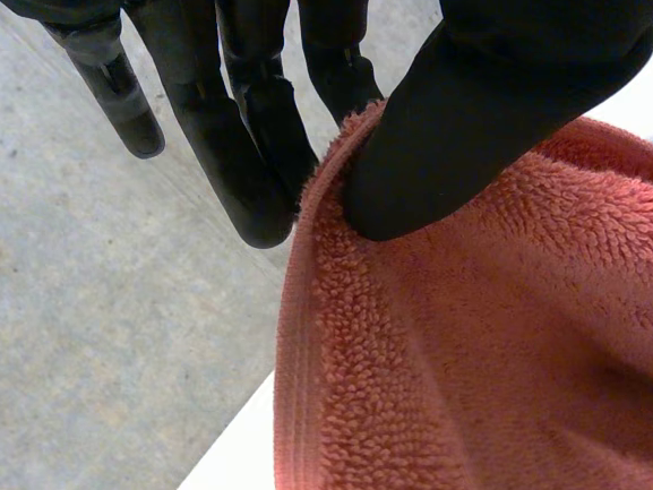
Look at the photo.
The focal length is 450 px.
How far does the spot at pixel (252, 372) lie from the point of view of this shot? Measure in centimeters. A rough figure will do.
The spot at pixel (252, 372) sits about 71 centimeters away.

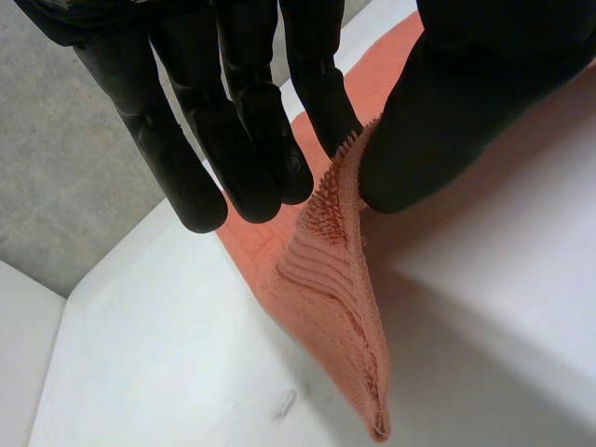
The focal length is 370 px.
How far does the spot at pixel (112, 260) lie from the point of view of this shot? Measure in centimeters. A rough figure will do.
The spot at pixel (112, 260) sits about 62 centimeters away.

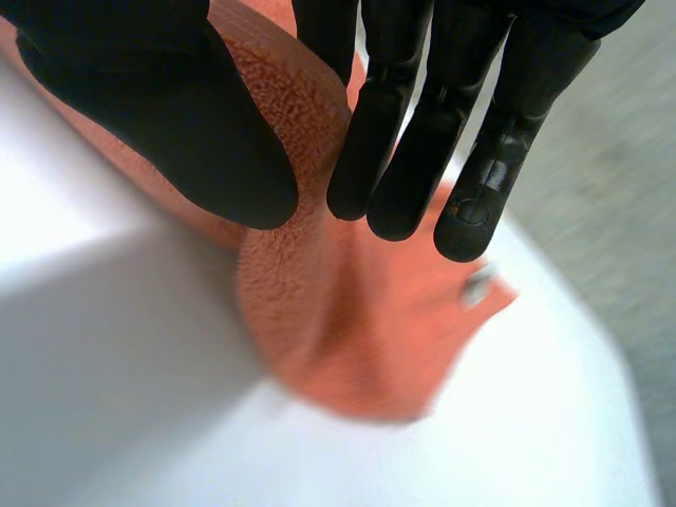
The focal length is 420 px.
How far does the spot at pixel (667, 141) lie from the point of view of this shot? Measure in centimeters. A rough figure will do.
The spot at pixel (667, 141) sits about 53 centimeters away.

